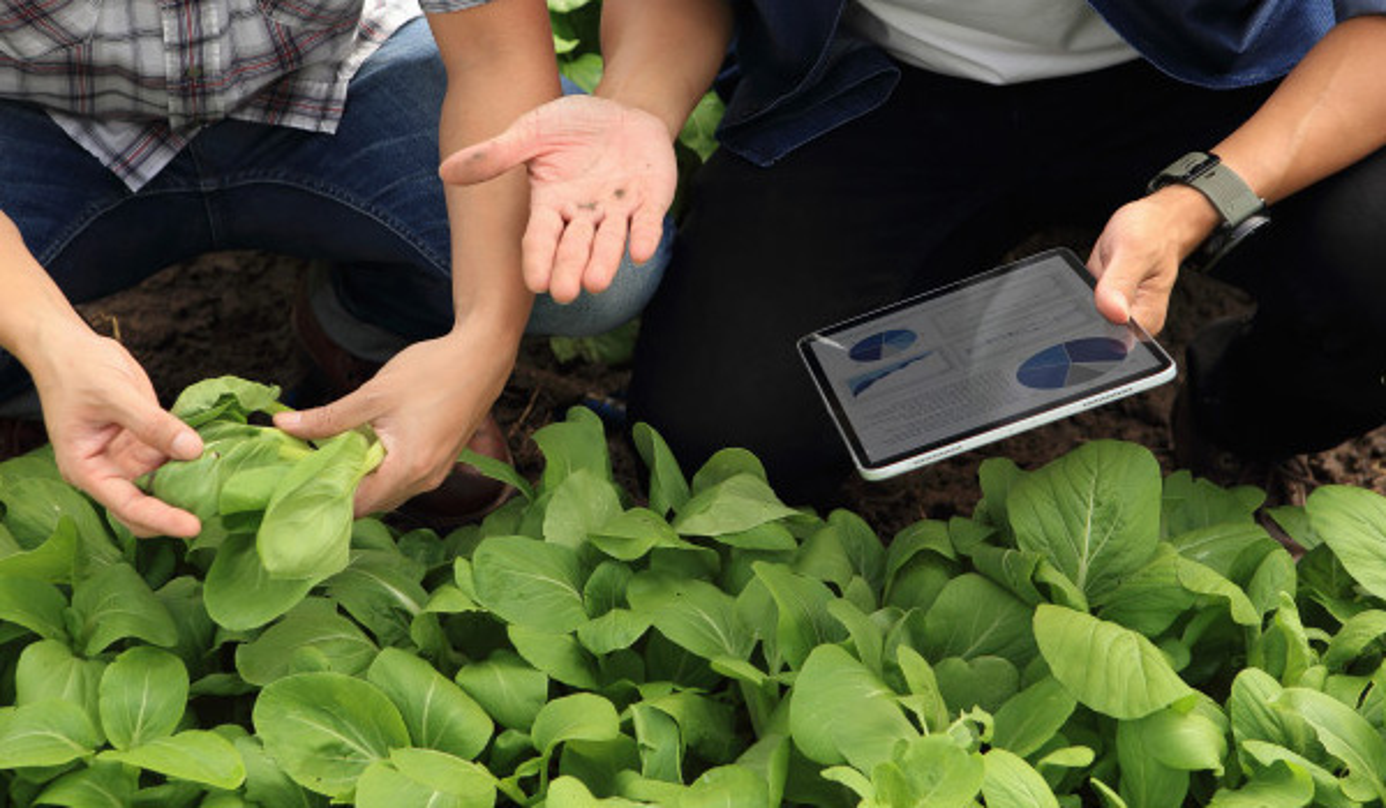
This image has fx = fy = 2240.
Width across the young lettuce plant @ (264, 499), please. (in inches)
6
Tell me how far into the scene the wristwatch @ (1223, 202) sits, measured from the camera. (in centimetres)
157
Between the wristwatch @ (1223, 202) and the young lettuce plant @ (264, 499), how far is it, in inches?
27
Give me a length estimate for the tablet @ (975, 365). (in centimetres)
23
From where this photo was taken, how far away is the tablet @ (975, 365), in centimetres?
157
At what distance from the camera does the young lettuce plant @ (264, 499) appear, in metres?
1.40
